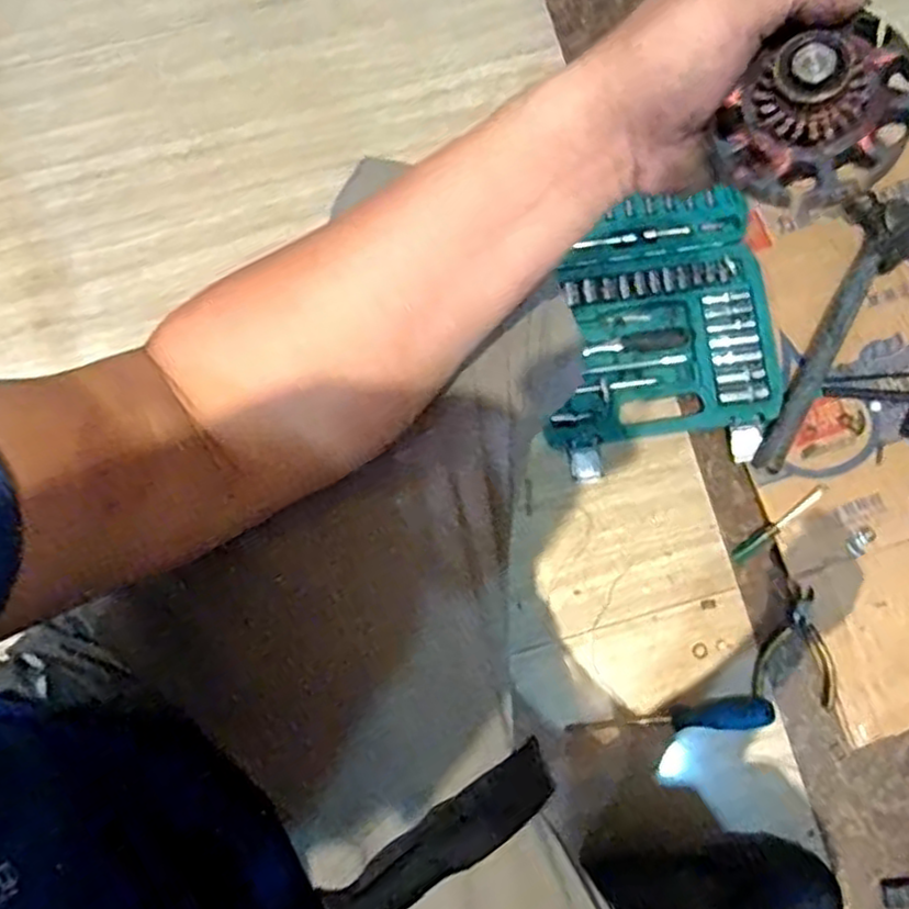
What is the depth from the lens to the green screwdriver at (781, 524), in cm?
80.0
